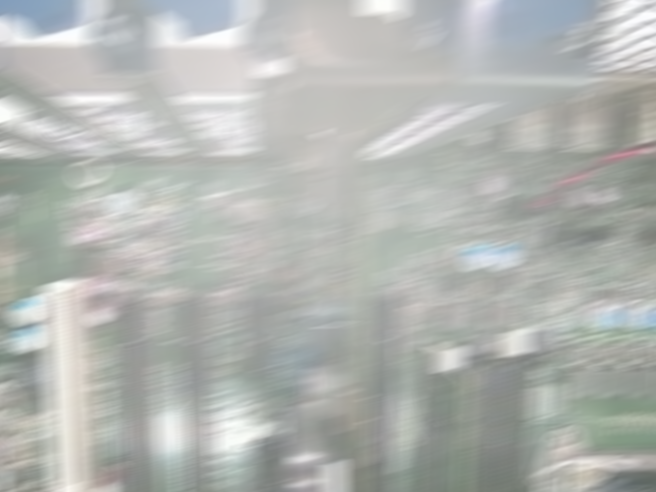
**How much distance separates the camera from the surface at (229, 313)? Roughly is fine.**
0.18 metres

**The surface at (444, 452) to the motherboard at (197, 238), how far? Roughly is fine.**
0.11 metres

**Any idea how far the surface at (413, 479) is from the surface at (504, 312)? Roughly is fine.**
0.07 metres

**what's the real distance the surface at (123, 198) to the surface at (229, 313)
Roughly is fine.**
0.05 metres

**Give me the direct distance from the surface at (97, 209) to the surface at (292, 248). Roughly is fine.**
0.06 metres

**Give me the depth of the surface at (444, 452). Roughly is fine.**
0.18 metres

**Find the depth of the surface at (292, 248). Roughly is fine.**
0.19 metres

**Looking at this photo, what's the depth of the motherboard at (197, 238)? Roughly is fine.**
0.18 metres

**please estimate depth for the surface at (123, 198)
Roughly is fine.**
0.18 metres

